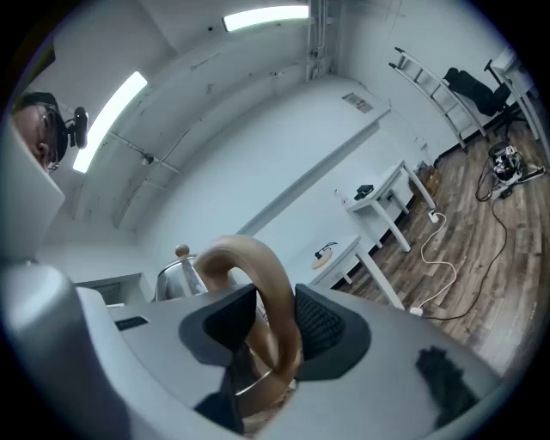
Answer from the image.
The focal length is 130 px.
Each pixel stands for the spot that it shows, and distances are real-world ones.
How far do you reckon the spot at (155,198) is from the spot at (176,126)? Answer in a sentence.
distance from the spot at (155,198) to the spot at (176,126) is roughly 1.32 metres
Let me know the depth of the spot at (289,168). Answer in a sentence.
The scene depth at the spot at (289,168) is 1.66 metres.
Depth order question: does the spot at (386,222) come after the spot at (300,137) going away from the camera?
No
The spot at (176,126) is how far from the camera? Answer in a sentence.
The range from the camera to the spot at (176,126) is 1.37 metres.
